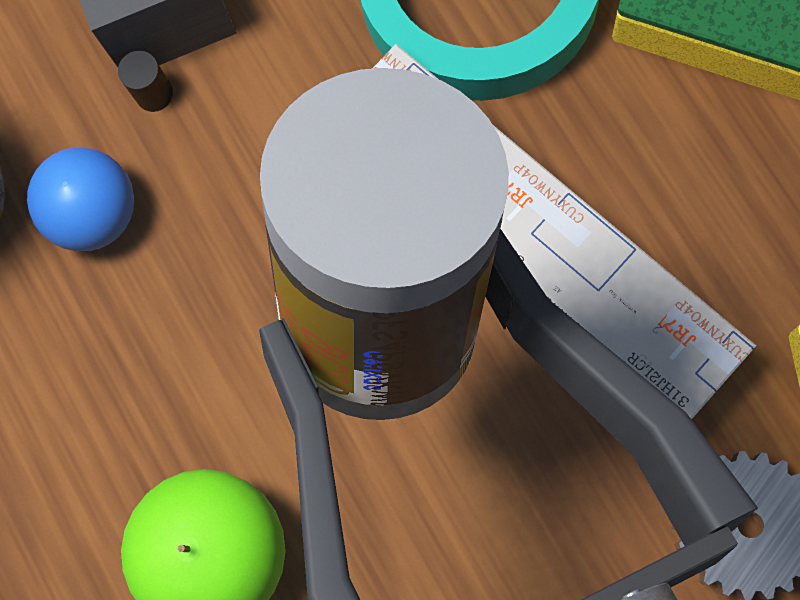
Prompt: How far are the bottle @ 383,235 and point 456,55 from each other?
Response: 25.5 cm

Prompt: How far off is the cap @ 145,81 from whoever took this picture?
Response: 55.4 cm

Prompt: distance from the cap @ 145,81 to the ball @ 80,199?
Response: 6.0 cm

